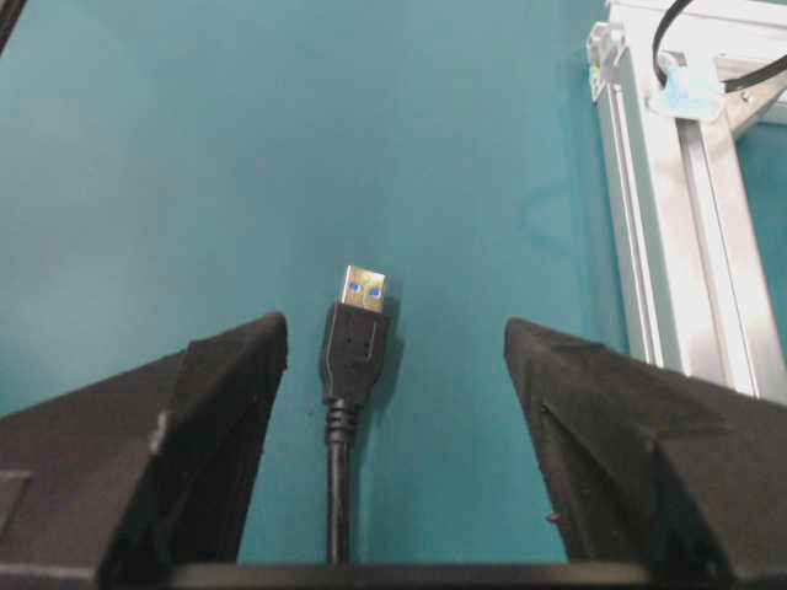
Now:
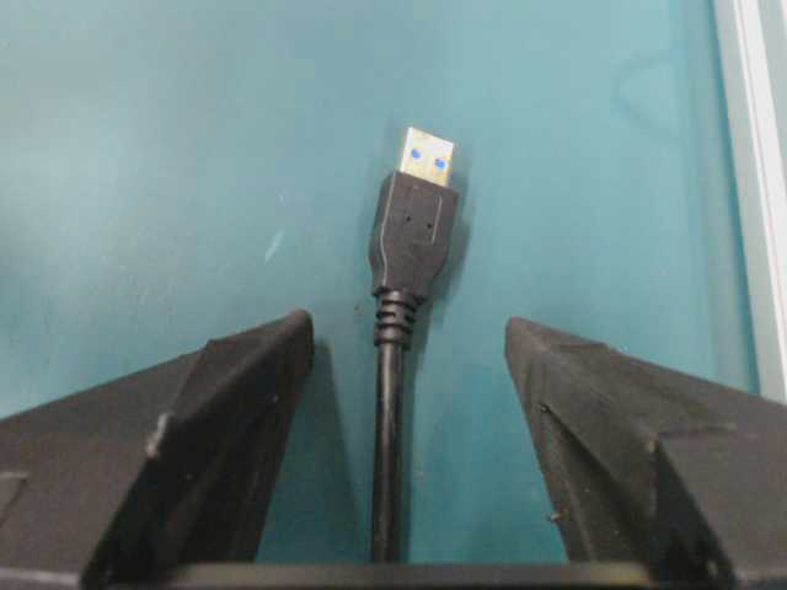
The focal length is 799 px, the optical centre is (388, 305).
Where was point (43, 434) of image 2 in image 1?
on the gripper
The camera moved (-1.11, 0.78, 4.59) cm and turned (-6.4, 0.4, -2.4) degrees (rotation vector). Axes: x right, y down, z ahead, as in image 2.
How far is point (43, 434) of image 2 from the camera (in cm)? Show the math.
Same point in image 1: it moves with the camera, so can't triangulate
Depth ≈ 8.2 cm
